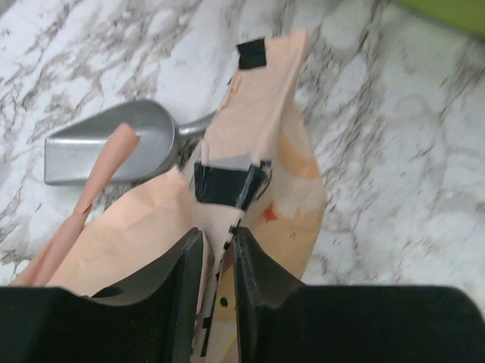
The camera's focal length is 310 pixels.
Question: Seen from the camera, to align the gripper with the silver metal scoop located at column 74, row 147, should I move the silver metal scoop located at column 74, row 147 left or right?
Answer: Right.

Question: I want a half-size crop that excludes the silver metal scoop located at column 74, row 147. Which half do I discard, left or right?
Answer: Left.

